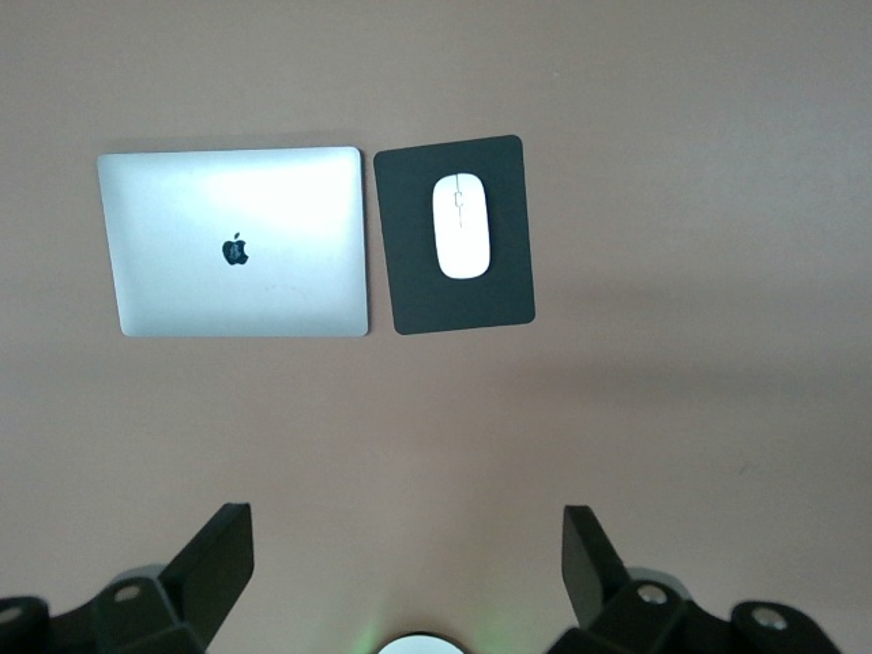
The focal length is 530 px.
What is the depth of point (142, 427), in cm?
66.7
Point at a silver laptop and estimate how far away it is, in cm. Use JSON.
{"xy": [235, 244], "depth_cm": 60.5}
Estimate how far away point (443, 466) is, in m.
0.655
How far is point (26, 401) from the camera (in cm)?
66.9
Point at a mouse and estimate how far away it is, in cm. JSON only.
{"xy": [461, 228], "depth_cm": 57.9}
